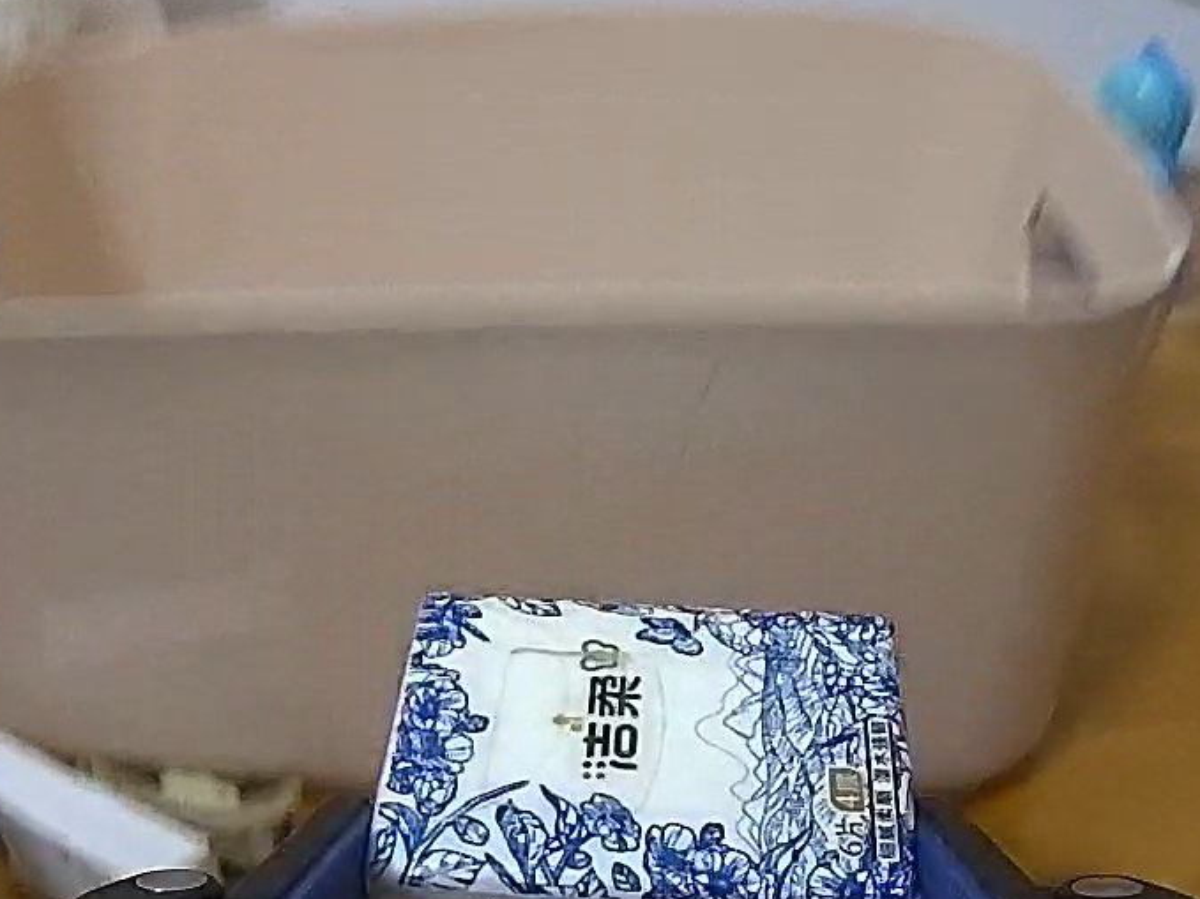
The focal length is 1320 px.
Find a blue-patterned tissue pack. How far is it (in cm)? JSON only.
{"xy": [645, 760], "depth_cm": 13.6}
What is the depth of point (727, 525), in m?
0.208
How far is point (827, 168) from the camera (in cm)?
36.8
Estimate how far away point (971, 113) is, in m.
0.341
